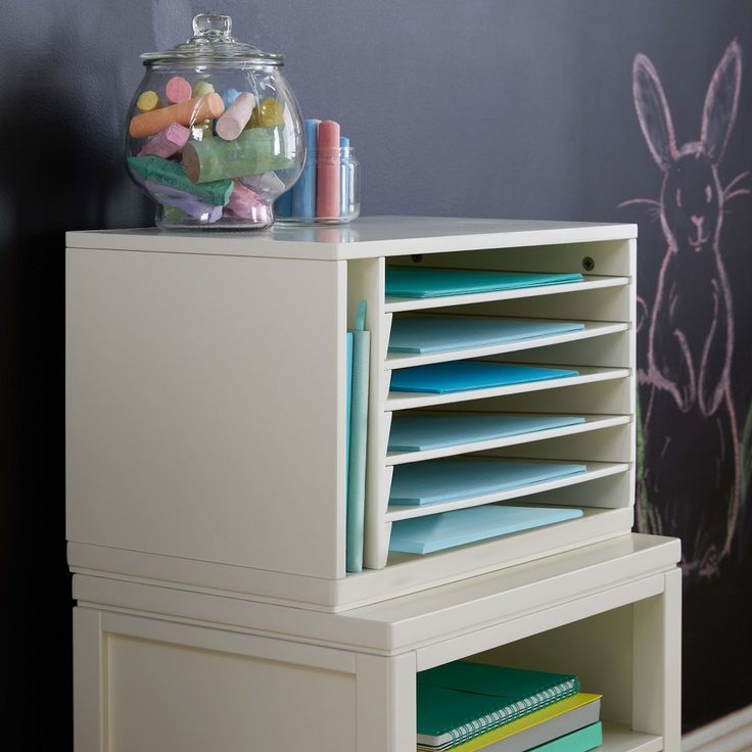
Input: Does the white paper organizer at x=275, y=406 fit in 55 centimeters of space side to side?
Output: Yes
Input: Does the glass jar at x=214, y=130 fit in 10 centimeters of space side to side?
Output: No
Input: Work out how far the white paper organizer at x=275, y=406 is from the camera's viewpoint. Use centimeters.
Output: About 201.6 centimeters
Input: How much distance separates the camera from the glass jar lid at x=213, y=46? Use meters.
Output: About 2.156 meters
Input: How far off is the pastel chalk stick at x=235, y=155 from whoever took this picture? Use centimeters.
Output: About 211.8 centimeters
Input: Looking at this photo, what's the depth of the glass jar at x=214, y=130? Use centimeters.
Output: About 211.5 centimeters
